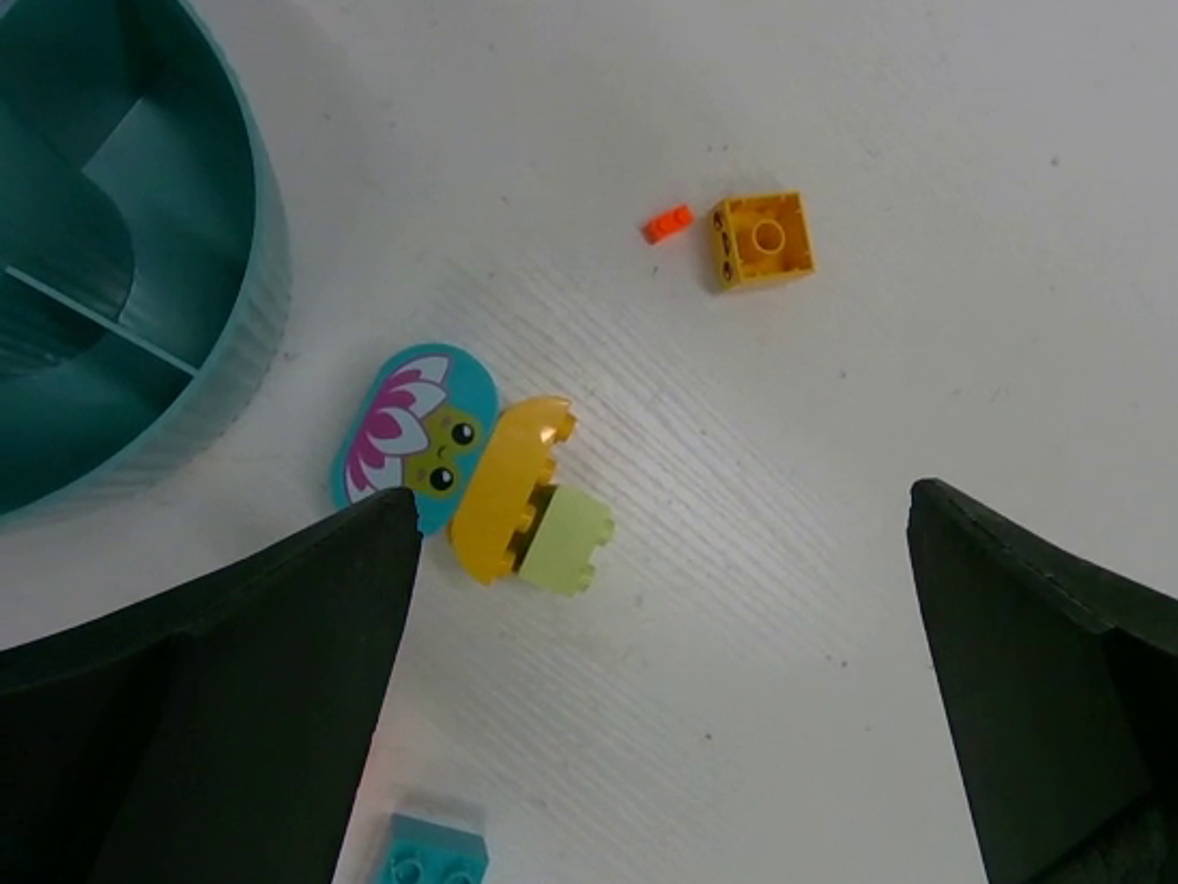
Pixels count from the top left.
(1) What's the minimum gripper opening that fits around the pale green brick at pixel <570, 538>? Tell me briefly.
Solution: Somewhere near 0.8 inches.
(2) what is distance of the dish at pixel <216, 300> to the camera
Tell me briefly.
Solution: It's about 9.9 inches away.
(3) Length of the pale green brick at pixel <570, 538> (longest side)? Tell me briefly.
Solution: I'd put the pale green brick at pixel <570, 538> at 1.3 inches.
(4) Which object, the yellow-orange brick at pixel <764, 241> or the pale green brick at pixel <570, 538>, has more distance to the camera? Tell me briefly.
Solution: the yellow-orange brick
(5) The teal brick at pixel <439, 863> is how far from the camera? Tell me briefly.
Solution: It's roughly 10.2 inches from the lens.
